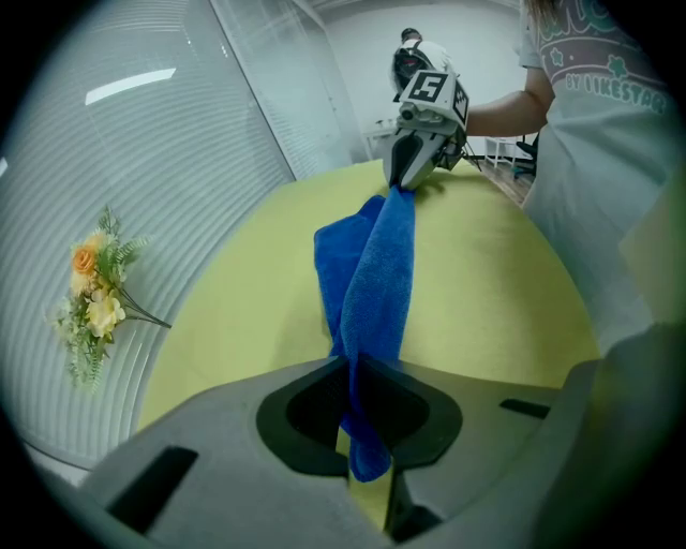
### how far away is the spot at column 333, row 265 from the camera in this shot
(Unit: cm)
17.9

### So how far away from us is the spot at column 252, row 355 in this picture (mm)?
140

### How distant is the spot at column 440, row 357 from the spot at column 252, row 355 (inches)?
6.7

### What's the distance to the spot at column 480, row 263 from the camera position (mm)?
133

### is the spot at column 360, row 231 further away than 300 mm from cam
No.

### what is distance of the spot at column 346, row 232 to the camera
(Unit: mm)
216

